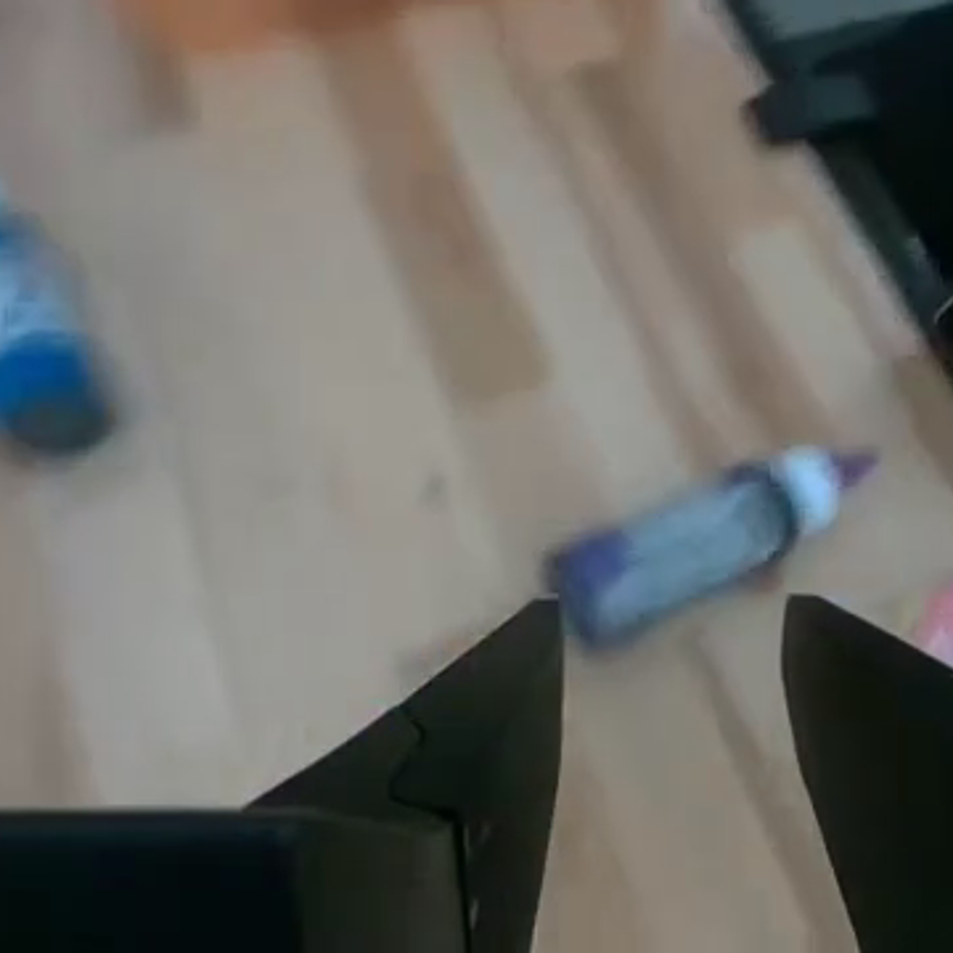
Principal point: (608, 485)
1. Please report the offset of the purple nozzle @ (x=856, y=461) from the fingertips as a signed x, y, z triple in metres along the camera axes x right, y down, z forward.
[0.076, -0.027, 0.187]
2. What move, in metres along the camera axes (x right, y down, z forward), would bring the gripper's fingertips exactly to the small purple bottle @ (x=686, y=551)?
[0.014, 0.001, 0.151]
